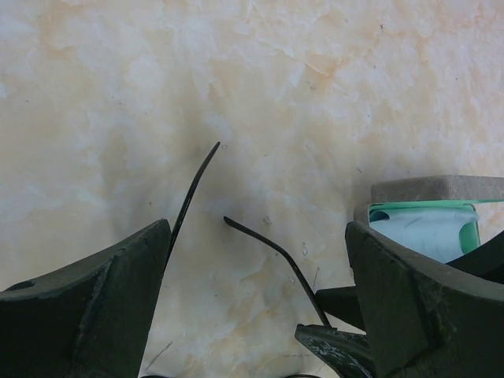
How far is the light blue cloth at (426, 230) laterally from where the fingertips are in centimetres? -> 16.2 centimetres right
After going 10 centimetres forward, am I still short of the light blue cloth at (426, 230)? -> No
